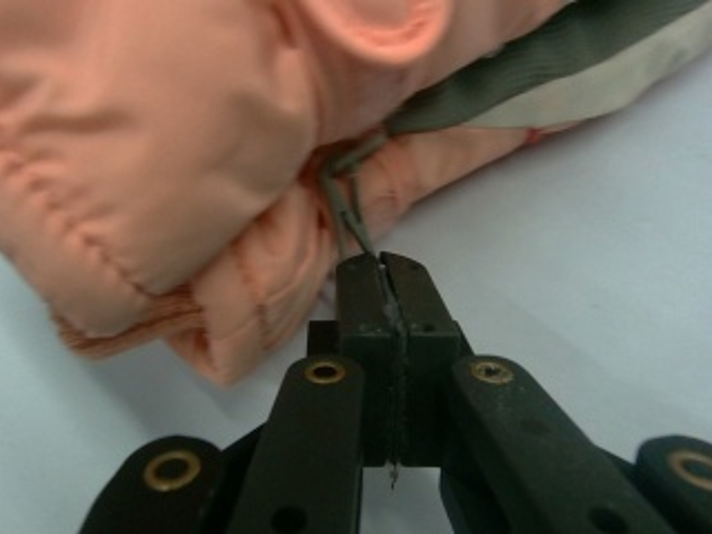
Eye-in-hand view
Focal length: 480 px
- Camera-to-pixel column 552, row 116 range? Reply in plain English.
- Roughly 127 millimetres.
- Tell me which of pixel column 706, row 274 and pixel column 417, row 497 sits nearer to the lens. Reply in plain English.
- Going with pixel column 417, row 497.
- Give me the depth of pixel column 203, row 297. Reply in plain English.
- Looks like 91 millimetres.
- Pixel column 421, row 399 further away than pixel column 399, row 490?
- No.
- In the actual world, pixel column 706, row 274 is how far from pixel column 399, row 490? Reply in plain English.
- The distance is about 91 millimetres.
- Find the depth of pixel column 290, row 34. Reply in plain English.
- Its depth is about 76 millimetres.
